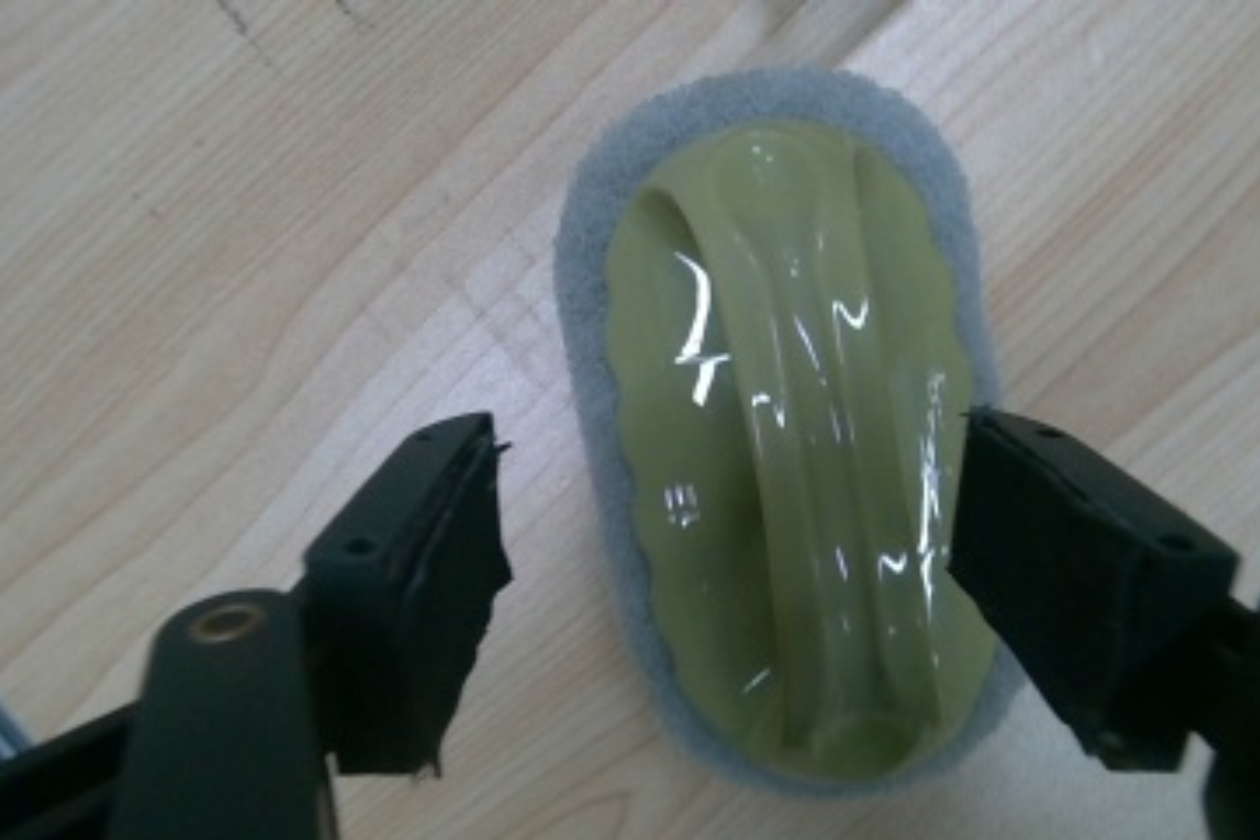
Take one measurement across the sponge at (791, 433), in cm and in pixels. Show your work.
Actual size ≈ 13.8 cm
Edge pixels: (737, 74), (846, 790)
Size in the image = √((846 - 737)² + (790 - 74)²) = 724 px
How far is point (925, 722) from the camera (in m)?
0.121
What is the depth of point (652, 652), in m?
0.150
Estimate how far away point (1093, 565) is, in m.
0.073
